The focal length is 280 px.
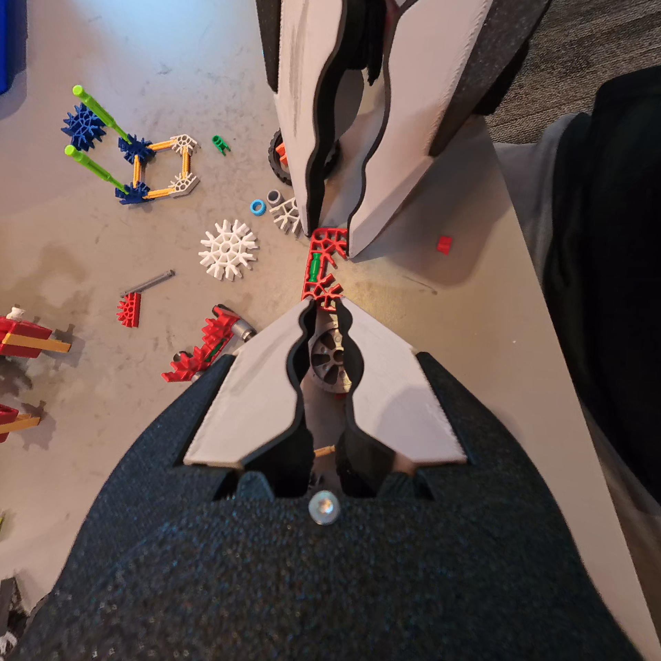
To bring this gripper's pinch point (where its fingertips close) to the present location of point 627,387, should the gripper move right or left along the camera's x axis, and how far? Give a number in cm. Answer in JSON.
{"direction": "right", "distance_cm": 17.8}

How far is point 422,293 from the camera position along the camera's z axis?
0.488 feet

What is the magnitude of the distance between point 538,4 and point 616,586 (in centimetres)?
20.6

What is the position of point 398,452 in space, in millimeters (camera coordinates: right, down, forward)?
(16, 28, 64)

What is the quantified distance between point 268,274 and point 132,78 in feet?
0.674

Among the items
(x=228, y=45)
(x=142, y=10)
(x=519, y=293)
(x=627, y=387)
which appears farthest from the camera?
(x=142, y=10)

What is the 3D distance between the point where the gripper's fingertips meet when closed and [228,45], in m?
0.210

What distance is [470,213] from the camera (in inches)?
5.88

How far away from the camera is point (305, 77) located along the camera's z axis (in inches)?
4.21

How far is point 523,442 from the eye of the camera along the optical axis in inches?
5.11

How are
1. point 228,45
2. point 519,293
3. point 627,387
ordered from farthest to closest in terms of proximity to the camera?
point 228,45, point 627,387, point 519,293

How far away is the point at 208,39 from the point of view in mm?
206

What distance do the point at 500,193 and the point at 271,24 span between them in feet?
0.418

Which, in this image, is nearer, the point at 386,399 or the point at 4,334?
the point at 386,399

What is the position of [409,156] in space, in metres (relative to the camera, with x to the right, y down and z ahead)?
(0.030, -0.066, 0.105)

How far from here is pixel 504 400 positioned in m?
0.134

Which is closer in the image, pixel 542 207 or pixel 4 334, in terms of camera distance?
pixel 4 334

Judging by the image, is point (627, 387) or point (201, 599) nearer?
point (201, 599)

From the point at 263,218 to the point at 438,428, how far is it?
0.158 metres

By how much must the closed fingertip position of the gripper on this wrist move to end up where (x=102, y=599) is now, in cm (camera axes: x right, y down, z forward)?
(-3.4, 5.5, -11.1)

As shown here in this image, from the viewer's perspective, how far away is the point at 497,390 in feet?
0.443

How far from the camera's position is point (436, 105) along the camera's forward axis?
0.093m

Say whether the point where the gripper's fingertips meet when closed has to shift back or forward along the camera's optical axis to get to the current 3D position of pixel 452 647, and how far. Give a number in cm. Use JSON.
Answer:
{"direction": "back", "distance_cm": 11.5}

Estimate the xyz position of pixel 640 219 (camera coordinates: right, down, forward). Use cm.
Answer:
(17.4, -6.2, 15.6)

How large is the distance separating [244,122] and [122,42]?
14.8 cm

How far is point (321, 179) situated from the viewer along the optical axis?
14.0 centimetres

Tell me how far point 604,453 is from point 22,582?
1.304 ft
